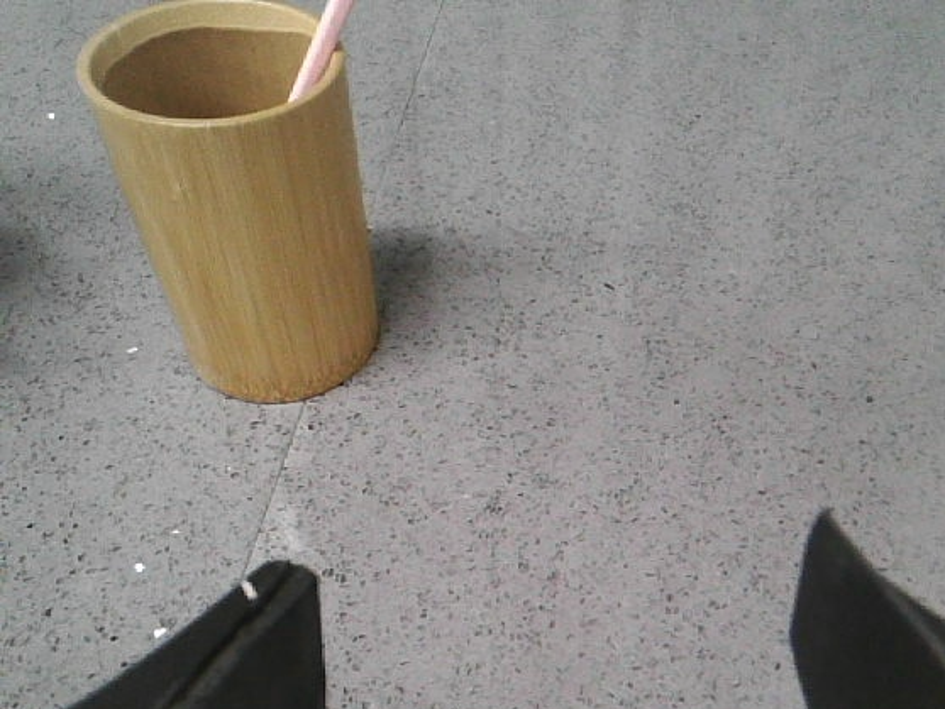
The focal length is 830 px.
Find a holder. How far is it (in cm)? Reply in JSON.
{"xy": [239, 203], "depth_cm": 27.1}
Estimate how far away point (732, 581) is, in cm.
30.2
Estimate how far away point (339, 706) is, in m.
0.268
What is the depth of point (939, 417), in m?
0.357
